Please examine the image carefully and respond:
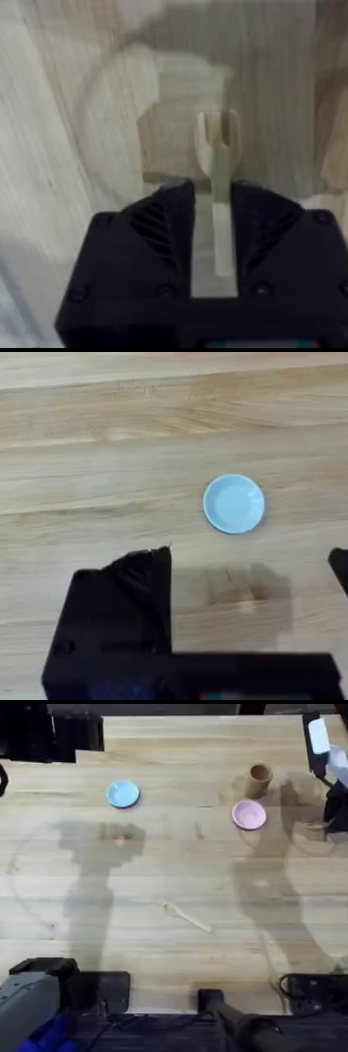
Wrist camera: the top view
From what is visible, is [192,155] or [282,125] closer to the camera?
[282,125]

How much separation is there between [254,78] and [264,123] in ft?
0.079

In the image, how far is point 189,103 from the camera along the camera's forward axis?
0.610 ft

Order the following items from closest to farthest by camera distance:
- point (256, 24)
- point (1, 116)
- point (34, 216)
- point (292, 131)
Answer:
1. point (256, 24)
2. point (292, 131)
3. point (1, 116)
4. point (34, 216)

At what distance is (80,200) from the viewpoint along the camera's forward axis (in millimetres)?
230

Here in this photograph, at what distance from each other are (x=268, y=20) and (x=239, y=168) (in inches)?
3.23

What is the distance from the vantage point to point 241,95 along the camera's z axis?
0.178 metres

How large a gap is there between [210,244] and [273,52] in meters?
0.125

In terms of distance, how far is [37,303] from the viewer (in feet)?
0.939

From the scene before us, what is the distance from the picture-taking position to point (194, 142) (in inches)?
7.78

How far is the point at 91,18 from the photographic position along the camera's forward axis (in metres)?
0.176

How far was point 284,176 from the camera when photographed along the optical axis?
0.639 feet

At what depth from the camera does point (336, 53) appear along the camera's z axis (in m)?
0.160

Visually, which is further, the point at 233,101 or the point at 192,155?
the point at 192,155

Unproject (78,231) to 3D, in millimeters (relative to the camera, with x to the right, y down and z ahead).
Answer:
(-63, 38, 243)

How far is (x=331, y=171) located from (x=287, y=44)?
0.073m

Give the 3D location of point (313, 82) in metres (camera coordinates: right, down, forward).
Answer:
(0.069, -0.045, 0.168)

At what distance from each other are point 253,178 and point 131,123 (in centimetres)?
7.6

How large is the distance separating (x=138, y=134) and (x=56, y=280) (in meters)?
0.139

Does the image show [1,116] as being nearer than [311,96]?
No

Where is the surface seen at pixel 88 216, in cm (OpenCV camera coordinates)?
(-5.5, 2.7, 23.5)

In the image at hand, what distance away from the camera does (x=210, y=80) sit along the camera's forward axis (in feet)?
0.585

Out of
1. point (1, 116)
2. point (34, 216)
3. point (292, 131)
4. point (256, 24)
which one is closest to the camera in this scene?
point (256, 24)
